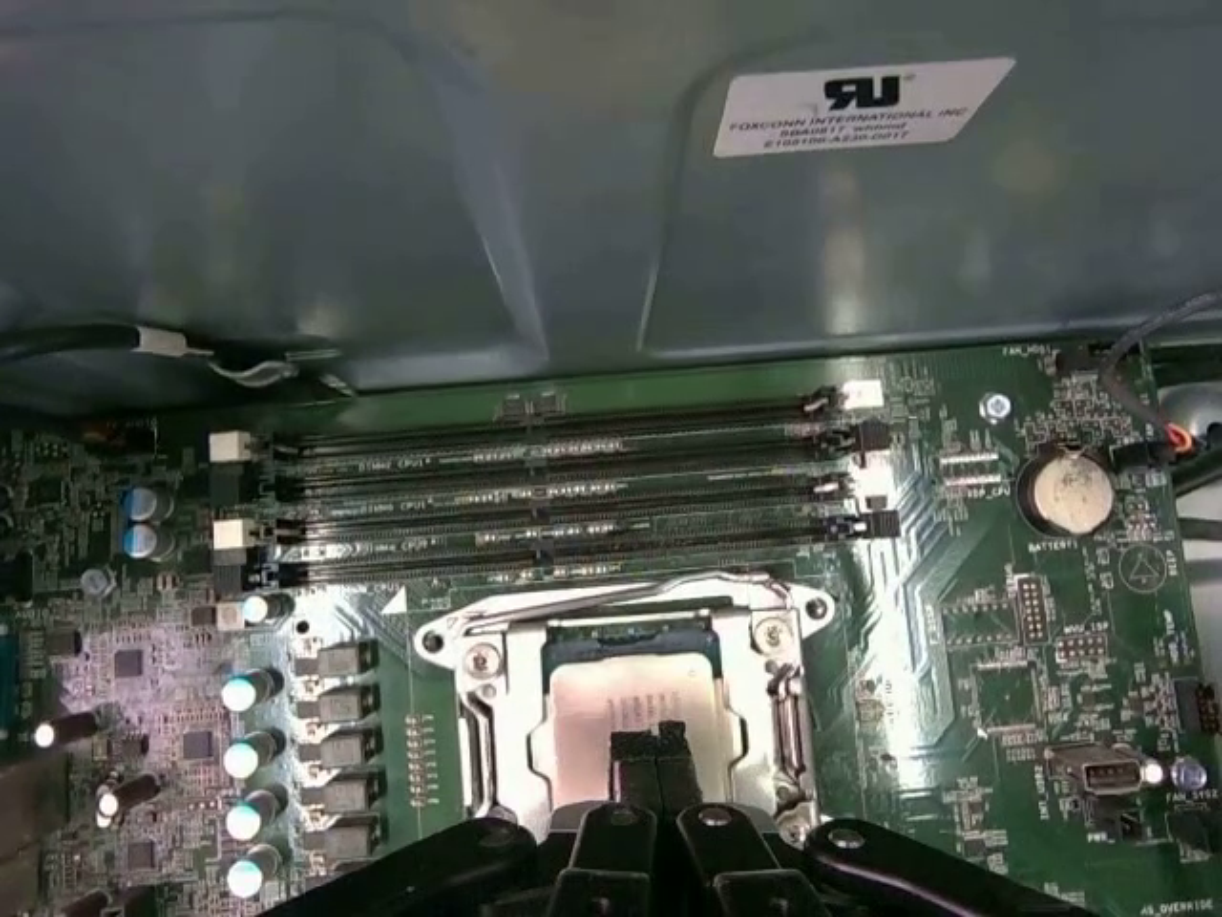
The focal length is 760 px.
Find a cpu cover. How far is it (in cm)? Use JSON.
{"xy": [501, 717], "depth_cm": 17.8}
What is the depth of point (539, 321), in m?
0.16
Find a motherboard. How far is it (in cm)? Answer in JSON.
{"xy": [993, 652], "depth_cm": 18.7}
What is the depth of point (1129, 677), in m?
0.19
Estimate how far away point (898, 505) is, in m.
0.19
